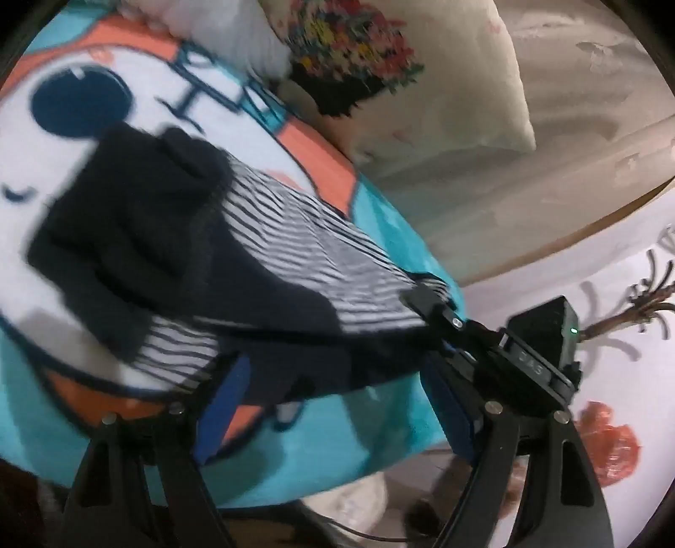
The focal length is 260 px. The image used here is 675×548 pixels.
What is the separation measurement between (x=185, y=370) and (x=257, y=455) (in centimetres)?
6.3

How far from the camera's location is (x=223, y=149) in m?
0.167

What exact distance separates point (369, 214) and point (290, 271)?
0.679 ft

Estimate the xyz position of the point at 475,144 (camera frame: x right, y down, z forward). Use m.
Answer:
(0.182, -0.180, 0.267)

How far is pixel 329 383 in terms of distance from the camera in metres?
0.177

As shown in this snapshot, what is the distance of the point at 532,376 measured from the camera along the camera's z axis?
10.8 cm

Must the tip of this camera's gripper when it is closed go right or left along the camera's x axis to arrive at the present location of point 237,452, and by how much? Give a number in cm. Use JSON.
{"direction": "left", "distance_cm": 5.2}

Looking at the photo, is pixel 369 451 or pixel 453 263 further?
pixel 453 263

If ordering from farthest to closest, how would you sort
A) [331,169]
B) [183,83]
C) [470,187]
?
[470,187] → [331,169] → [183,83]

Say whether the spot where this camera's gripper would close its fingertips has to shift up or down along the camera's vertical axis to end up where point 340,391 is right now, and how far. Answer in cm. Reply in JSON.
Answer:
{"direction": "down", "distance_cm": 4.9}

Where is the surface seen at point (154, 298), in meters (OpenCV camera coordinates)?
(-0.083, 0.007, 0.098)

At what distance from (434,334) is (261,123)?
24.4cm

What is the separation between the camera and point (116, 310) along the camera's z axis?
85 millimetres

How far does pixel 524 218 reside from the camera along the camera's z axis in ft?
1.488

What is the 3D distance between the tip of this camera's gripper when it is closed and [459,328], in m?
0.078

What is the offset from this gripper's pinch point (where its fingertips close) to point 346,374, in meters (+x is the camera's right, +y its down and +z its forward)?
(0.008, 0.036, 0.060)

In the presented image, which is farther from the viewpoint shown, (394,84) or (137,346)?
(394,84)

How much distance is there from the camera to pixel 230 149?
17.5cm

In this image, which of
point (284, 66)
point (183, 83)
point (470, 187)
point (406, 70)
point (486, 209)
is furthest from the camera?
point (486, 209)

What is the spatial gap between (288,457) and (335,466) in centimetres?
4.7

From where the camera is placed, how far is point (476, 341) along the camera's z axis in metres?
0.140

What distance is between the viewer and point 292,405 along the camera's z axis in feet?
0.487

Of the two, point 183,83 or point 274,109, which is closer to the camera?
point 183,83

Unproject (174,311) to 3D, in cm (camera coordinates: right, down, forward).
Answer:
(-7.7, 1.4, 10.5)

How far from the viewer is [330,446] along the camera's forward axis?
0.526 feet

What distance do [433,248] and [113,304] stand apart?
60.1cm

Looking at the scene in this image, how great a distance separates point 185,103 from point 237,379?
20.9cm
